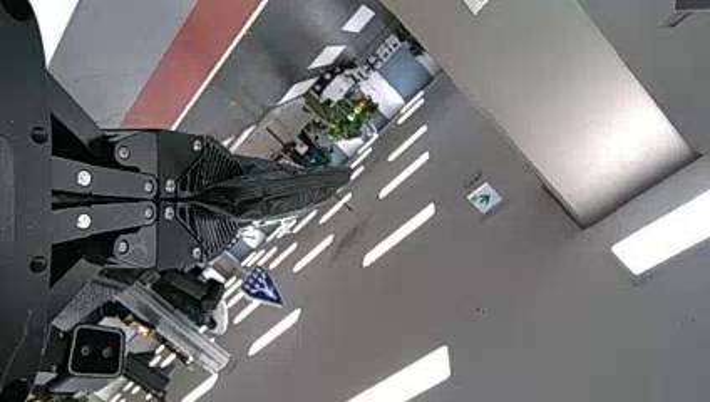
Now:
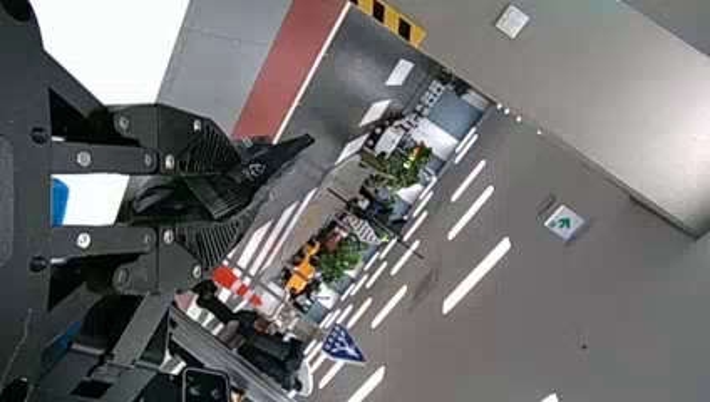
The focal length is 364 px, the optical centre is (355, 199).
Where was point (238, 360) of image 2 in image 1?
[152, 297]
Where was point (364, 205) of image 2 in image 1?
[302, 150]
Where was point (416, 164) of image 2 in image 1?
[360, 118]
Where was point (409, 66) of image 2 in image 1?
[370, 14]
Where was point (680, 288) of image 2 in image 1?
[562, 269]
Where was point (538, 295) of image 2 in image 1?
[449, 260]
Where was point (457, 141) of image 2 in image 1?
[404, 102]
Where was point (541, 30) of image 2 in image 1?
[502, 12]
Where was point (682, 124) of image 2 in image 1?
[597, 129]
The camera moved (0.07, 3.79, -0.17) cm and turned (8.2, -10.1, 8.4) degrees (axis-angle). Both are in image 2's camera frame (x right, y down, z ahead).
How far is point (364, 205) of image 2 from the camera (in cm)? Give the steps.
Same point in image 1: (302, 150)
Lens distortion: small
Without the rotation = (302, 150) rotated by (-8.2, 10.1, -8.4) degrees = (364, 206)
Parallax in y = 206 - 205 = 1 px, too small to triangulate
Estimated depth ~ 872.1 cm
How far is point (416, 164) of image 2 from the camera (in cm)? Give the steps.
Same point in image 1: (360, 118)
Lens distortion: small
Without the rotation = (360, 118) rotated by (-8.2, 10.1, -8.4) degrees = (416, 166)
Parallax in y = 166 - 164 = 2 px, too small to triangulate
Estimated depth ~ 808.5 cm
